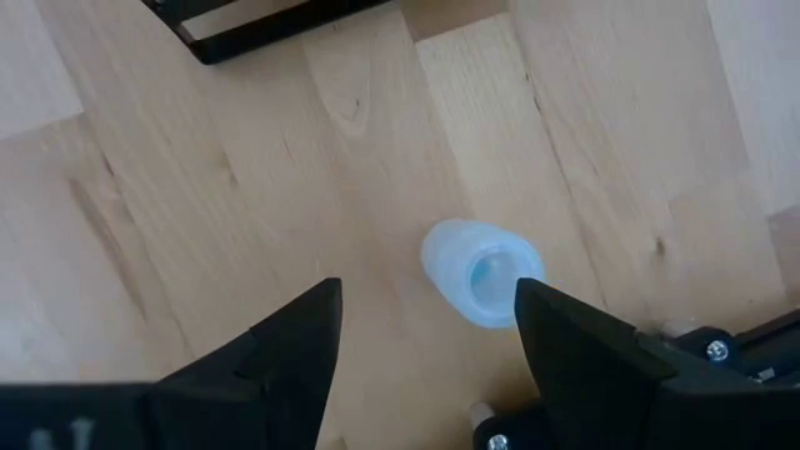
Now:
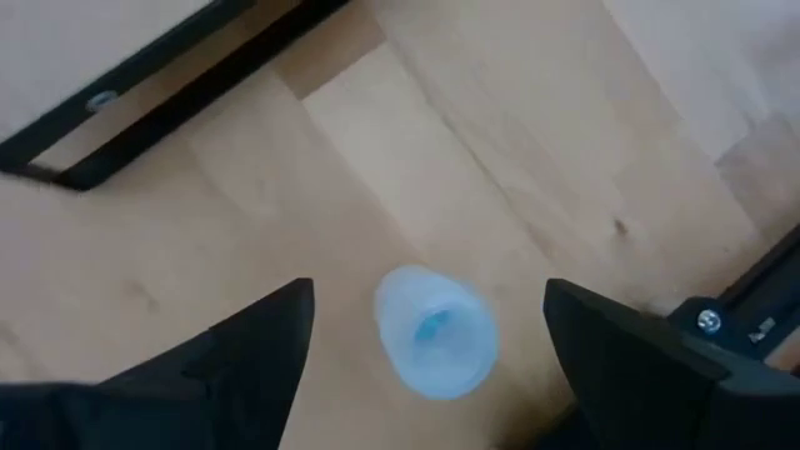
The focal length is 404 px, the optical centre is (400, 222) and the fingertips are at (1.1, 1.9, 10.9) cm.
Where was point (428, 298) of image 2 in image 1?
[490, 239]
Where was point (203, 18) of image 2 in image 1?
out of view
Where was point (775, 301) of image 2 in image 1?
[780, 356]
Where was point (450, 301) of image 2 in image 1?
[510, 245]
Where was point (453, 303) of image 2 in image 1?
[512, 247]
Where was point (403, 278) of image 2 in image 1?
[455, 228]
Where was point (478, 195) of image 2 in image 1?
[543, 179]
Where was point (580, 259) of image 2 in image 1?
[617, 265]
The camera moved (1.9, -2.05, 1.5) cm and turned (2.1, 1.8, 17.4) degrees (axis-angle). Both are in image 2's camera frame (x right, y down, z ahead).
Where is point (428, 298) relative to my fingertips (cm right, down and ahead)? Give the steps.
Same point in image 1: (490, 239)
Lens distortion: small
Corrected for the turn = (490, 239) rotated by (-2.1, -1.8, -17.4) degrees = (480, 228)
Shift in y = 228 − 298 = -70 px
Pixels from centre = 228 − 222 = 6 px
Depth = (focal length × move down − pixels from centre × move ahead) / shift = (404 × (-2.05) − 6 × 1.5) / (-70) = (-828.2 − 9) / (-70) = -837.2 / (-70) = 12.0 cm
Right of the camera = (x − centre x) × depth / focal length = (428 − 400) × 12.0 / 404 = 0.8 cm
Down from the camera = (y − centre y) × depth / focal length = (298 − 222) × 12.0 / 404 = 2.3 cm
From the fingertips = (right, down, depth) − fingertips = (0.8, 2.3, 12.0) − (1.1, 1.9, 10.9) = (-0.3, 0.4, 1.1) cm
Is that point where the fingertips would close? maybe
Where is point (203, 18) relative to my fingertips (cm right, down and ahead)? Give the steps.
Same point in image 1: out of view, so can't triangulate
Depth ≈ 11.9 cm
Right of the camera = (x − centre x) × depth / focal length = (203 − 400) × 11.9 / 404 = -5.8 cm
Down from the camera = (y − centre y) × depth / focal length = (18 − 222) × 11.9 / 404 = -6.0 cm
From the fingertips = (right, down, depth) − fingertips = (-5.8, -6.0, 11.9) − (1.1, 1.9, 10.9) = (-6.9, -7.9, 1.0) cm
Is that point where the fingertips would close? no
